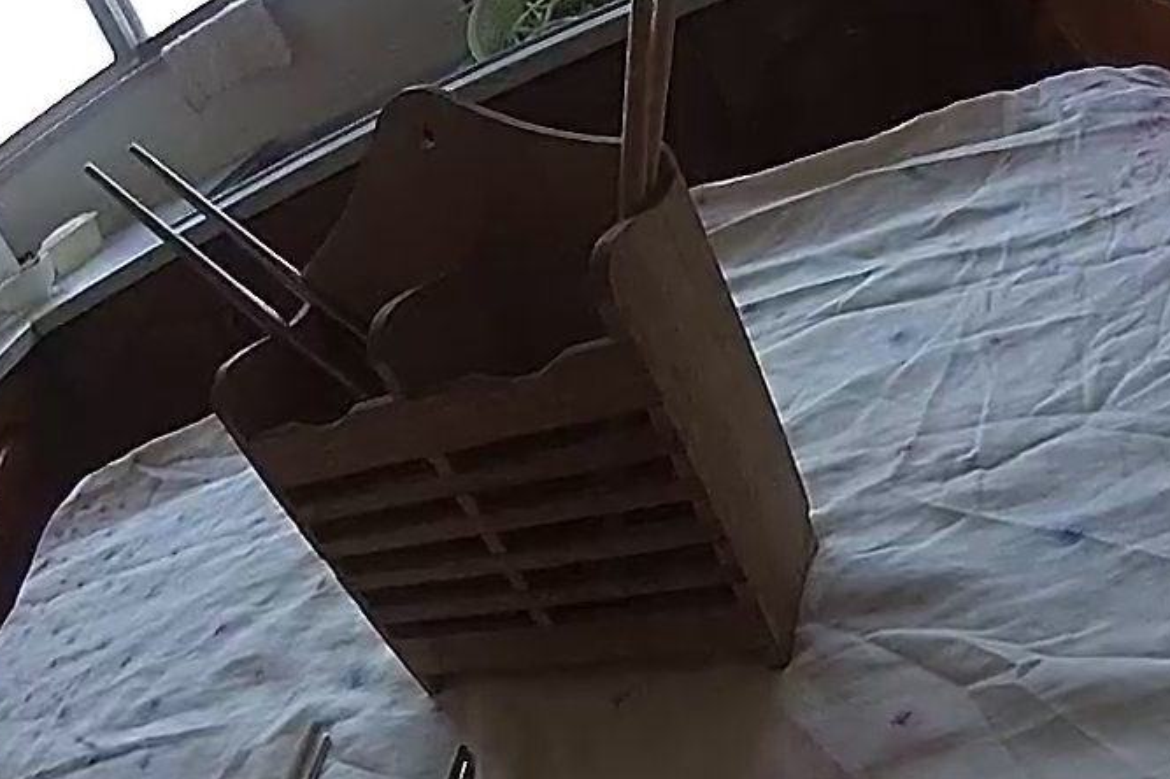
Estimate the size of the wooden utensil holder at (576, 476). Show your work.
Actual size ≈ 18.8 cm
Opposite edges: (380, 118), (599, 664)
Size in the image = √((599 − 380)² + (664 − 118)²) = 588 px
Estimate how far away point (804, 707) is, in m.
0.30
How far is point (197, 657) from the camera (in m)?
0.48
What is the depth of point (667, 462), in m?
0.29
